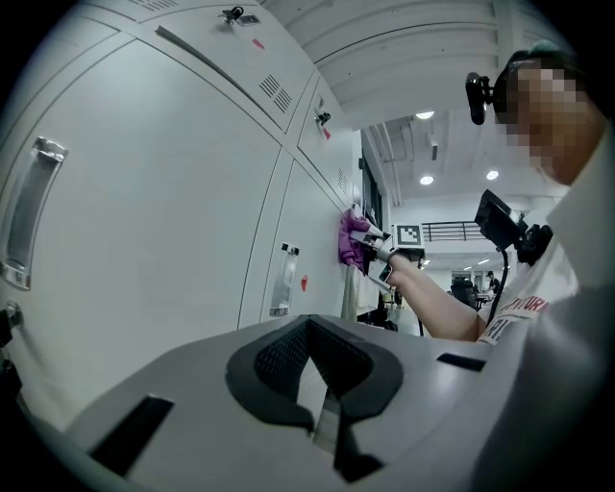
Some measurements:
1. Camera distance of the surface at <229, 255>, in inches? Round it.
6 in, roughly.
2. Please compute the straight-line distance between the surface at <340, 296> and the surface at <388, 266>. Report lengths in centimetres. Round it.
About 16 cm apart.
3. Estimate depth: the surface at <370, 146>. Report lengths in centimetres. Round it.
Depth: 337 cm.
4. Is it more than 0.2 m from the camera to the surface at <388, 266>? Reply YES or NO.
YES
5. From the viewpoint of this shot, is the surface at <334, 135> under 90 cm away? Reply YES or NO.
YES
